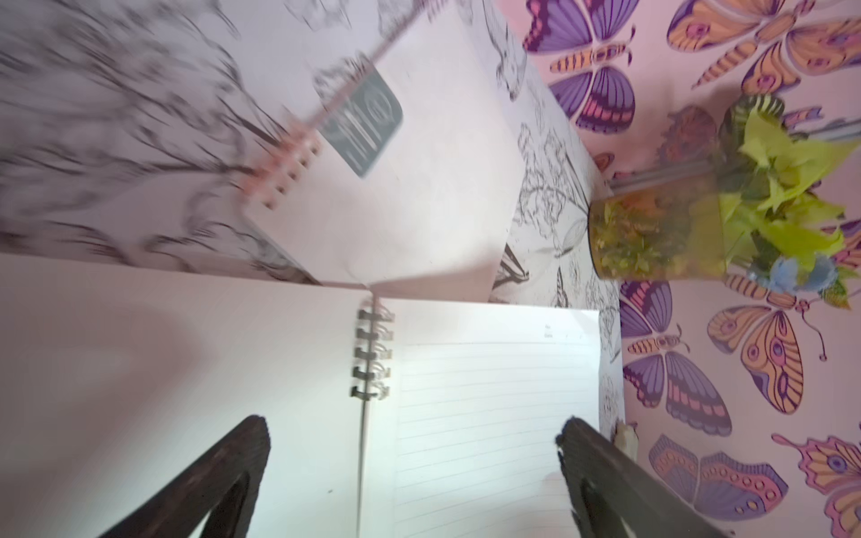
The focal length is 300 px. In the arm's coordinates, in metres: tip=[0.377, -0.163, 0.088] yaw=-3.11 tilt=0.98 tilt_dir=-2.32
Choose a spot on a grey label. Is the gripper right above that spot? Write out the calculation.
Grey label: at (360, 127)
Going straight down, the gripper lands at: (304, 394)
Gap right in the image ≈ 0.020 m
Gap up in the image ≈ 0.136 m
Image right, in the arm's axes = (cos(yaw), sin(yaw)) = (cos(-3.11), sin(-3.11)) = (-1.000, -0.032)
Image up, in the arm's axes = (-sin(yaw), cos(yaw)) = (0.032, -1.000)
Move = gap right * image right + gap up * image up = 0.020 * (-1.000, -0.032) + 0.136 * (0.032, -1.000) = (-0.016, -0.137) m
New position = tip + move = (0.377, -0.163) + (-0.016, -0.137) = (0.361, -0.300) m
Distance to move = sqrt((-0.016)^2 + (-0.137)^2) = 0.138 m
Lined up (within 0.02 m)? 0.138 >= 0.02, so no
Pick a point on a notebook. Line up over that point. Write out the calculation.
Notebook: at (387, 202)
Going straight down, the gripper lands at: (304, 394)
Gap right in the image ≈ 0.041 m
Gap up in the image ≈ 0.100 m
Image right, in the arm's axes = (cos(yaw), sin(yaw)) = (cos(-3.11), sin(-3.11)) = (-1.000, -0.032)
Image up, in the arm's axes = (-sin(yaw), cos(yaw)) = (0.032, -1.000)
Move = gap right * image right + gap up * image up = 0.041 * (-1.000, -0.032) + 0.100 * (0.032, -1.000) = (-0.038, -0.101) m
New position = tip + move = (0.377, -0.163) + (-0.038, -0.101) = (0.339, -0.264) m
Distance to move = sqrt((-0.038)^2 + (-0.101)^2) = 0.108 m
Lined up to begin with (within 0.02 m)? 0.108 >= 0.02, so no
